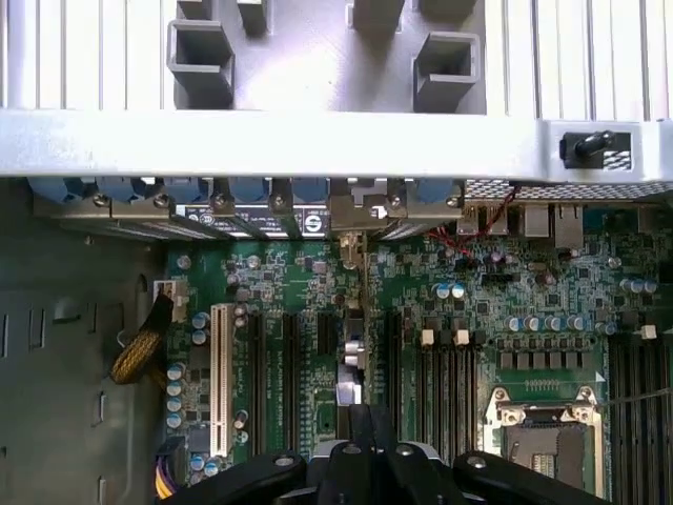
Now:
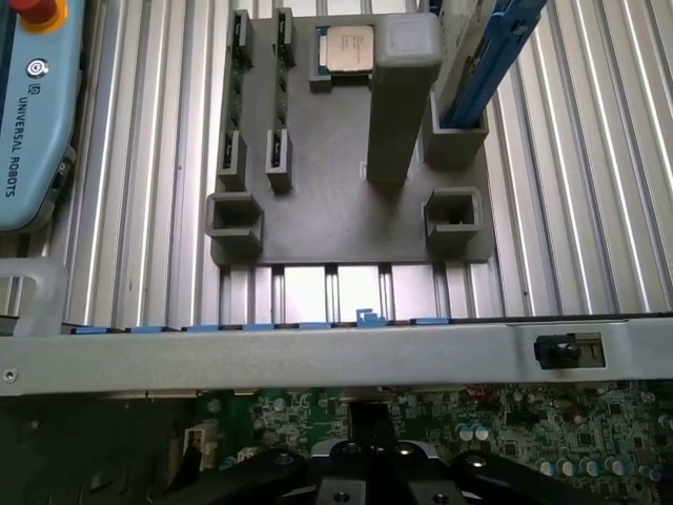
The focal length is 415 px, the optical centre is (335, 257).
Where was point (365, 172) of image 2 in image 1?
[351, 16]
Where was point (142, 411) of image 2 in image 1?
[106, 253]
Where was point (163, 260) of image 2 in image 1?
[118, 107]
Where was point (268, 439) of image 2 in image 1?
[242, 295]
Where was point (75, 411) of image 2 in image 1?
[26, 230]
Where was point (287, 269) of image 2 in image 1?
hidden
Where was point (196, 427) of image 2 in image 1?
[165, 280]
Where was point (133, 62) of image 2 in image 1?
out of view
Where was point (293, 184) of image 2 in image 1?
[269, 25]
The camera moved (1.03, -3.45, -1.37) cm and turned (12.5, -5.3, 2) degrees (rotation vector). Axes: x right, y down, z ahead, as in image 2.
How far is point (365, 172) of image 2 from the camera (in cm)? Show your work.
Match in image 1: (351, 16)
Lens distortion: small
Corrected for the turn = (351, 16) rotated by (-12.5, 5.3, -2) degrees = (380, 123)
Parallax in y = 123 - 172 = -49 px
Pixels from centre = 123 - 257 = -134 px
Depth = (focal length * move down - pixels from centre * move ahead) / parallax = (415 * (-3.45) - (-134) * (-1.37)) / (-49) = (-1431.75 - 183.58) / (-49) = -1615.33 / (-49) = 33.0 cm
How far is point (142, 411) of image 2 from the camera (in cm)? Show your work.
Match in image 1: (106, 253)
Lens distortion: small
Corrected for the turn = (106, 253) rotated by (-12.5, 5.3, -2) degrees = (151, 350)
Parallax in y = 350 - 411 = -61 px
Pixels from centre = 350 - 257 = 93 px
Depth = (focal length * move down - pixels from centre * move ahead) / parallax = (415 * (-3.45) - 93 * (-1.37)) / (-61) = (-1431.75 - (-127.41)) / (-61) = -1304.34 / (-61) = 21.4 cm
